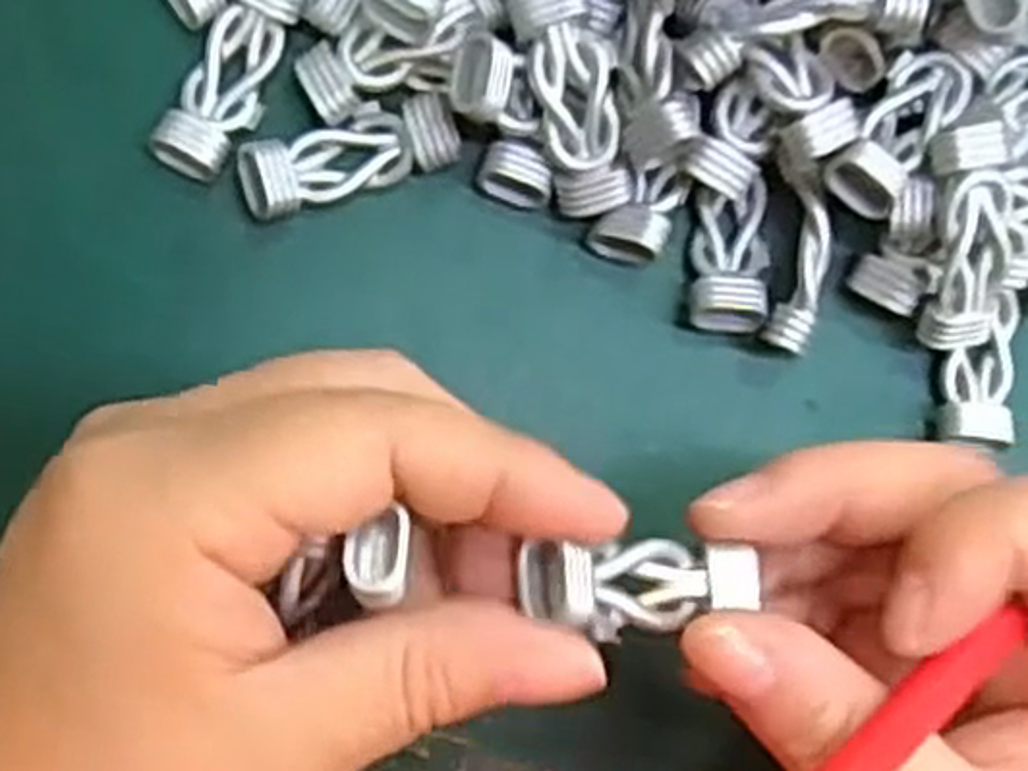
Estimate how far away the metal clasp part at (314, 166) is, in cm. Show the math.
Endpoints: (239, 187), (405, 142)
True size ≈ 3.5 cm
Apparent size = sqrt((405 - 239)^2 + (187 - 142)^2) = 172 px
Focal length ≈ 1370 px
Depth = focal length * true size / apparent size = 1370 * 3.5 / 172 = 27.9 cm
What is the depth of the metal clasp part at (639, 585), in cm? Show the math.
Endpoints: (516, 595), (762, 585)
True size ≈ 4.0 cm
Apparent size = sqrt((762 - 516)^2 + (595 - 585)^2) = 246 px
Depth = focal length * true size / apparent size = 1370 * 4.0 / 246 = 22.3 cm
